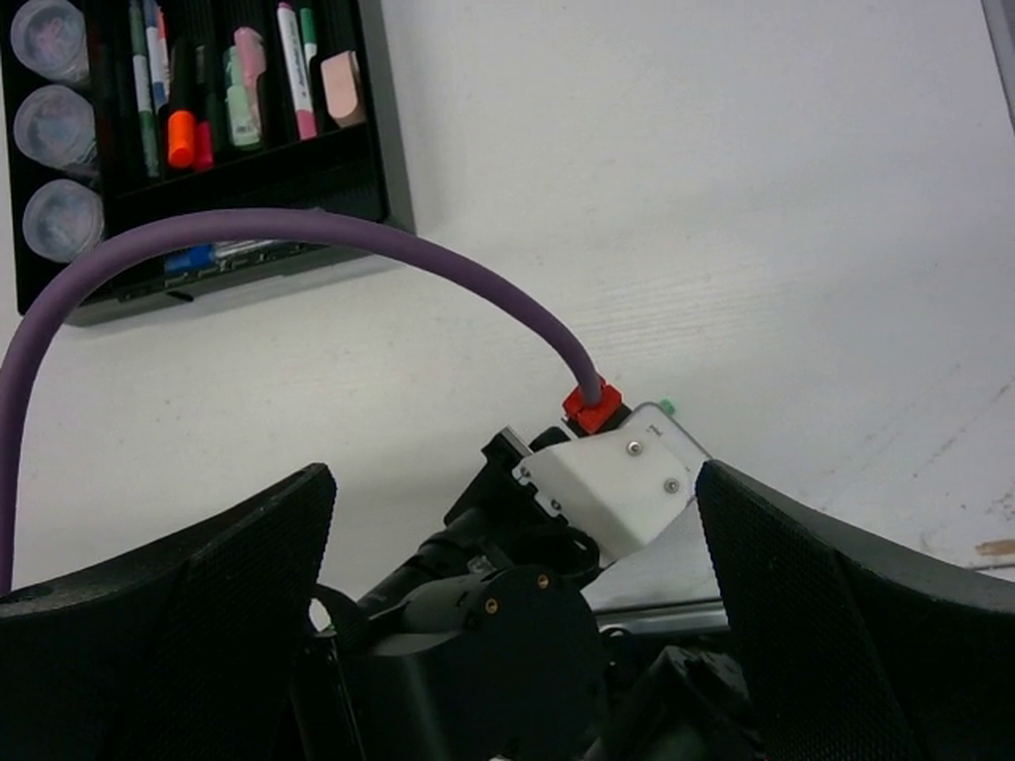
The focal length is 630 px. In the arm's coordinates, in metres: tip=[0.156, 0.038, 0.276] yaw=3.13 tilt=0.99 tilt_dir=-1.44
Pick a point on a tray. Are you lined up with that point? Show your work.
Tray: pixel (379, 111)
Spot straight below the gripper: (603, 456)
Offset right in the image: about -0.147 m
Offset up in the image: about 0.233 m
Image right, in the arm's axes = (cos(yaw), sin(yaw)) = (cos(3.13), sin(3.13)) = (-1.000, 0.012)
Image up, in the arm's axes = (-sin(yaw), cos(yaw)) = (-0.012, -1.000)
Move = offset right * image right + offset up * image up = -0.147 * (-1.000, 0.012) + 0.233 * (-0.012, -1.000) = (0.144, -0.235) m
New position = tip + move = (0.156, 0.038) + (0.144, -0.235) = (0.300, -0.197) m
Length of the move = sqrt(0.144^2 + (-0.235)^2) = 0.276 m
Lined up (within 0.02 m)? 0.276 >= 0.02, so no
